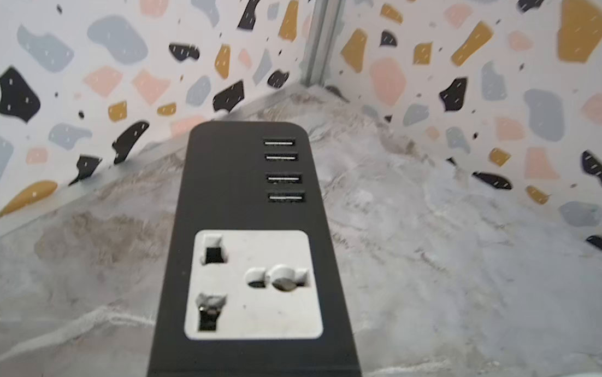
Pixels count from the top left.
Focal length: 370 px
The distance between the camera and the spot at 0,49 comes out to 262 mm.
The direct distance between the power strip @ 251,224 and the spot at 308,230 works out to 17 mm.
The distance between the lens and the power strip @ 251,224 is 103 mm.
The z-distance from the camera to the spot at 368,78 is 534 mm.
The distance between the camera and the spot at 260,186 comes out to 116 mm.
